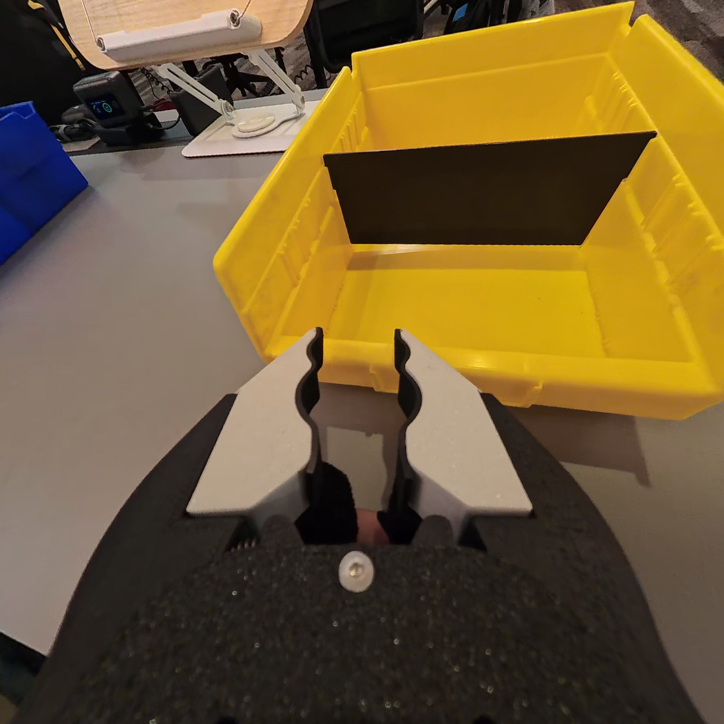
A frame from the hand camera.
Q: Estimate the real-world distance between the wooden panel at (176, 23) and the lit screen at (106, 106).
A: 12.8 inches.
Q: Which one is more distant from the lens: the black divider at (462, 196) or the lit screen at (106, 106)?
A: The lit screen.
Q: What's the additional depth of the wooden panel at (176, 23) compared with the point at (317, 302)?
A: 4.4 inches.
